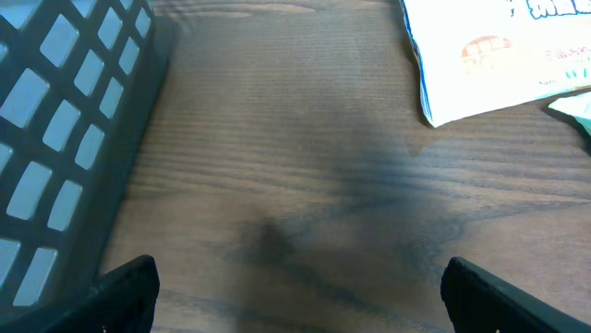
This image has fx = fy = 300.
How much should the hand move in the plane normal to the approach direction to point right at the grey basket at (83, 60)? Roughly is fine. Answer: You'd move 116 millimeters to the left and 53 millimeters up.
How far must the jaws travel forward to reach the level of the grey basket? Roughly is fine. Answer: 99 millimeters along the approach axis.
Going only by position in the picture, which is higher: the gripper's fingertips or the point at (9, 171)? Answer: The point at (9, 171) is higher in the picture.
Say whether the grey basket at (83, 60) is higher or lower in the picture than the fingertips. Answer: In the picture, the grey basket at (83, 60) appears higher than the fingertips.
